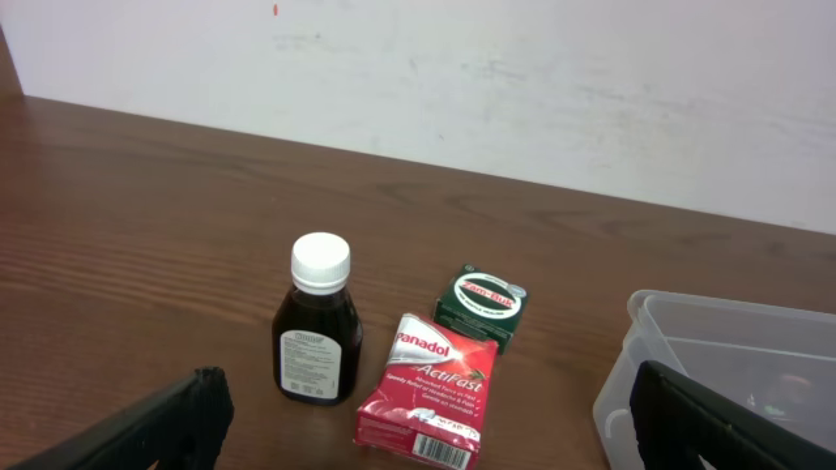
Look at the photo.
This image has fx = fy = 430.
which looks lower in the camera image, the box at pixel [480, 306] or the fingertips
In the camera image, the fingertips appear lower than the box at pixel [480, 306].
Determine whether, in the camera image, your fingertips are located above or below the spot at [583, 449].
In the camera image, the fingertips are above the spot at [583, 449].
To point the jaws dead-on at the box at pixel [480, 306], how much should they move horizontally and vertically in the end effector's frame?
Shift 46 mm to the right and 123 mm down.
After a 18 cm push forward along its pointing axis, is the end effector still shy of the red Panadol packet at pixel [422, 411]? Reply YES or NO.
NO
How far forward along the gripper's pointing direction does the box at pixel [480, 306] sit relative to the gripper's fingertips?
203 mm along the approach axis.
